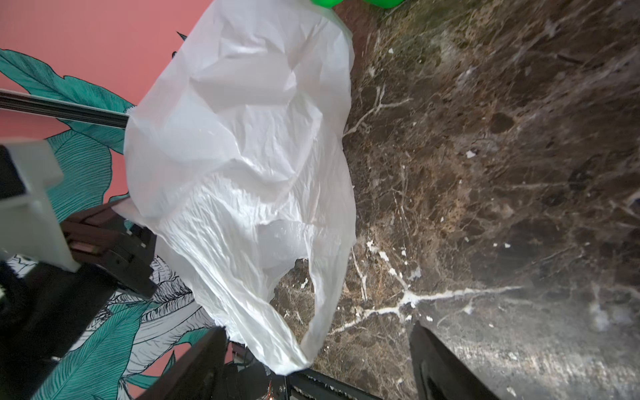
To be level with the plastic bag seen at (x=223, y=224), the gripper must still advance 8.2cm.
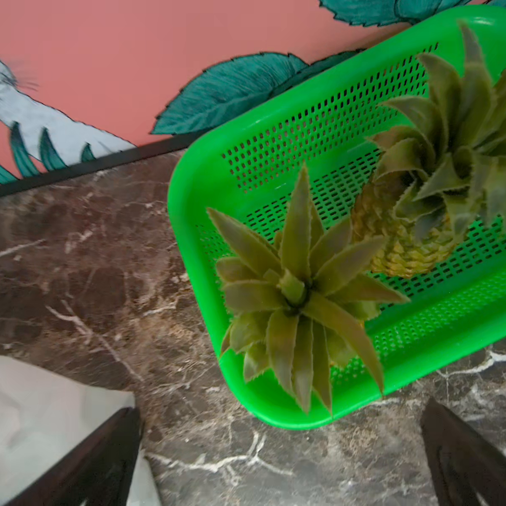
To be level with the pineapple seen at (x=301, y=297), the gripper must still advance 5.2cm.
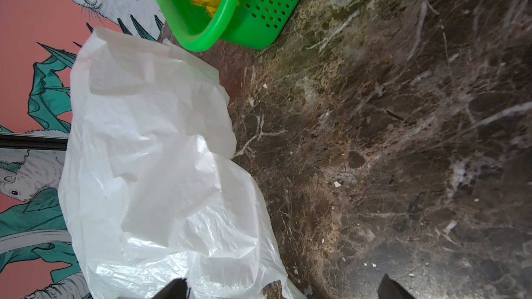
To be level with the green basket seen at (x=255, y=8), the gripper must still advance 18.7cm.
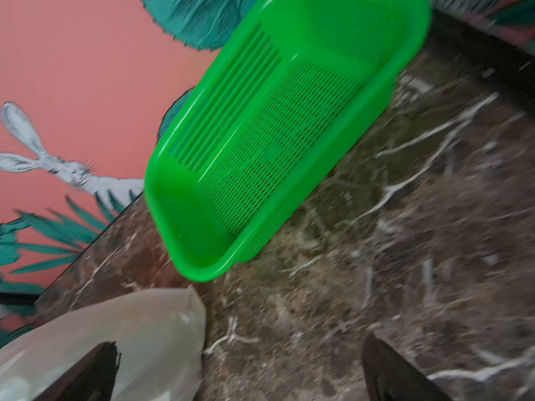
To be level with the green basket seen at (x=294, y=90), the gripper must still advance 38.7cm.
